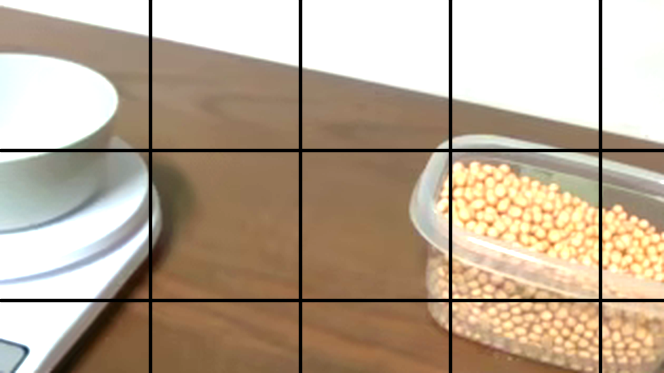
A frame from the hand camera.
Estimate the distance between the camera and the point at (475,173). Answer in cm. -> approx. 37.1 centimetres
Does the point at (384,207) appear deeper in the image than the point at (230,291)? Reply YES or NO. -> YES
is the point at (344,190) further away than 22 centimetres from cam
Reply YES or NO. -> YES
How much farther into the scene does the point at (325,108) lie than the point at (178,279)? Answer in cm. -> approx. 20.2 centimetres
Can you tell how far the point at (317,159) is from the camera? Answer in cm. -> approx. 50.5 centimetres
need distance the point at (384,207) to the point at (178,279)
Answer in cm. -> approx. 14.9 centimetres
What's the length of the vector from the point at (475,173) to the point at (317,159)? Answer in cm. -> approx. 16.1 centimetres
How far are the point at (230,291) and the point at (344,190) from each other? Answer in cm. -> approx. 13.0 centimetres
